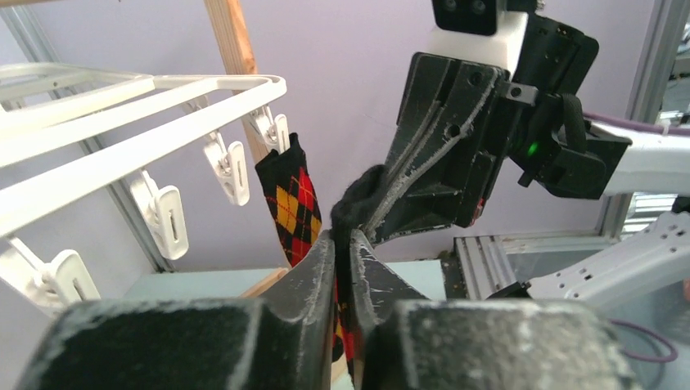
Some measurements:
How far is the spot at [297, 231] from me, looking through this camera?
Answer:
The spot at [297, 231] sits about 36.2 centimetres away.
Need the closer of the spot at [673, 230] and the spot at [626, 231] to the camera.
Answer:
That's the spot at [673, 230].
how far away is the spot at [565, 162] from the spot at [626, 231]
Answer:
I'd say 56.9 centimetres.
